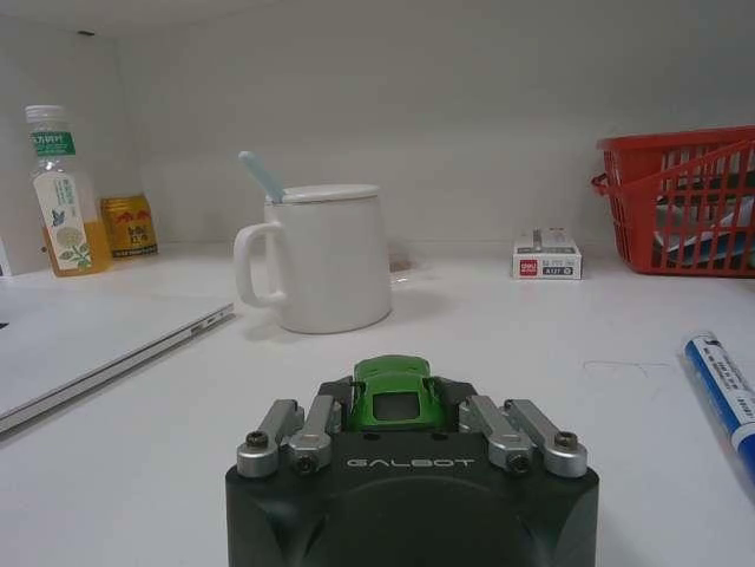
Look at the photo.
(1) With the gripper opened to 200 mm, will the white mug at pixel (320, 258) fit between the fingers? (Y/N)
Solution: Y.
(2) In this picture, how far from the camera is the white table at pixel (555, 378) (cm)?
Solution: 23.6 cm.
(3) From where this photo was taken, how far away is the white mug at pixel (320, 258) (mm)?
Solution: 304 mm.
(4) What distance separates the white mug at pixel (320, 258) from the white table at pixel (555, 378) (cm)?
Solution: 15.9 cm.
